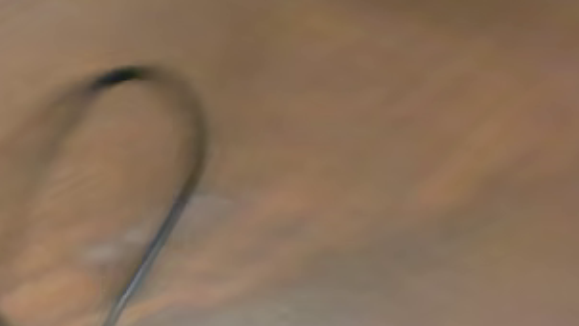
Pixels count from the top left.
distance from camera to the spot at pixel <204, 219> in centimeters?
30.6
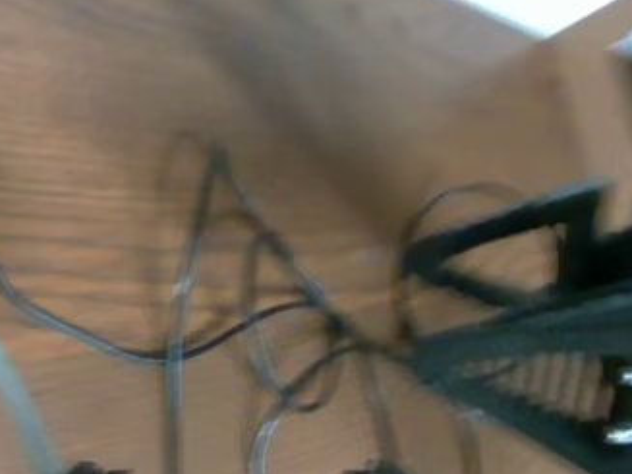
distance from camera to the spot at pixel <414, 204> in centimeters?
57.9
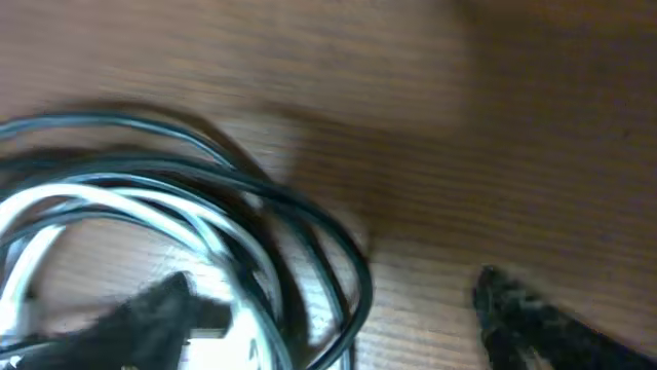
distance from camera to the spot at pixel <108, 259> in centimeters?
13.2
